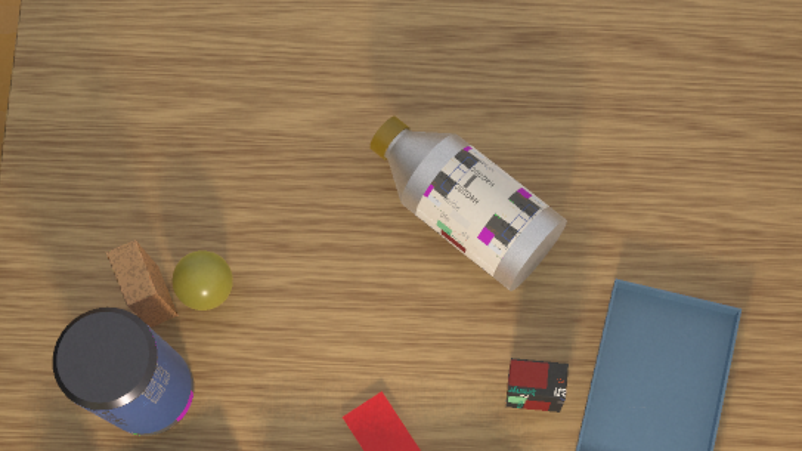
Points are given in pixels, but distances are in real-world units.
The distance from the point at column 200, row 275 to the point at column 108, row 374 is 122 mm.
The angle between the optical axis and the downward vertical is 18 degrees.
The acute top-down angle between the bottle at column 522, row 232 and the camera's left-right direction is 41 degrees.
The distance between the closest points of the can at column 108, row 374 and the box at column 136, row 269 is 13 mm.
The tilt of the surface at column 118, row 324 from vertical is 90 degrees.
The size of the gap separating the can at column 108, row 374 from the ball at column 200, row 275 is 31 mm.
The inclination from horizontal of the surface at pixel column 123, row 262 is 0 degrees.
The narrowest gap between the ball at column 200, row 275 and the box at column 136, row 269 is 6 mm.
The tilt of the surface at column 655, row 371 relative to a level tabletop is 0 degrees.
